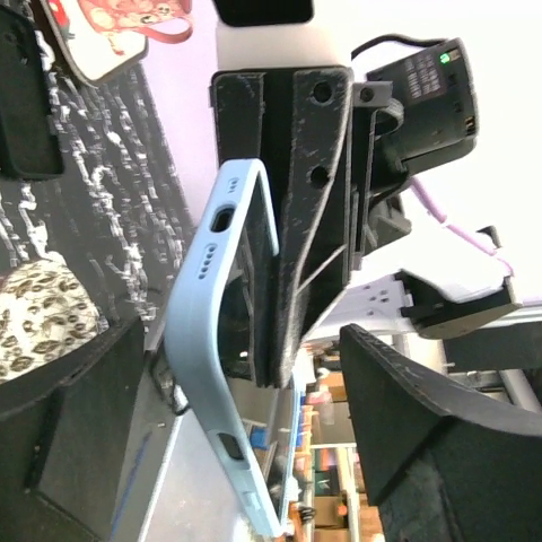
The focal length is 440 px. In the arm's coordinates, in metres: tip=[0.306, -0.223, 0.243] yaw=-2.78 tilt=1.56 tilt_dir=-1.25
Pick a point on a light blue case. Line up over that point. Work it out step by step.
Light blue case: pixel (195, 298)
Spot straight below the gripper: left of the picture
Error right in the picture ≈ -0.054 m, after correcting for the viewing angle (in raw pixels, the point is right of the landing spot)
Error up in the picture ≈ -0.023 m
Picture right, in the arm's axes = (cos(yaw), sin(yaw)) = (cos(-2.78), sin(-2.78)) = (-0.935, -0.354)
Picture up, in the arm's axes = (-sin(yaw), cos(yaw)) = (0.354, -0.935)
Move = error right · picture right + error up · picture up = -0.054 · (-0.935, -0.354) + (-0.023) · (0.354, -0.935) = (0.042, 0.041) m
Target = tip + move = (0.306, -0.223) + (0.042, 0.041) = (0.348, -0.182) m
Distance to move = √(0.042² + 0.041²) = 0.059 m
Lined up to begin with (within 0.02 m)? 0.059 ≥ 0.02, so no
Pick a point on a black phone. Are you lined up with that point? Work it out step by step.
Black phone: pixel (7, 53)
Spot straight below the gripper: left of the picture
Error right in the picture ≈ -0.004 m
Error up in the picture ≈ 0.315 m
Picture right, in the arm's axes = (cos(yaw), sin(yaw)) = (cos(-2.78), sin(-2.78)) = (-0.935, -0.354)
Picture up, in the arm's axes = (-sin(yaw), cos(yaw)) = (0.354, -0.935)
Move = error right · picture right + error up · picture up = -0.004 · (-0.935, -0.354) + 0.315 · (0.354, -0.935) = (0.115, -0.293) m
Target = tip + move = (0.306, -0.223) + (0.115, -0.293) = (0.421, -0.516) m
Distance to move = √(0.115² + (-0.293)²) = 0.315 m
Lined up (within 0.02 m)? 0.315 ≥ 0.02, so no
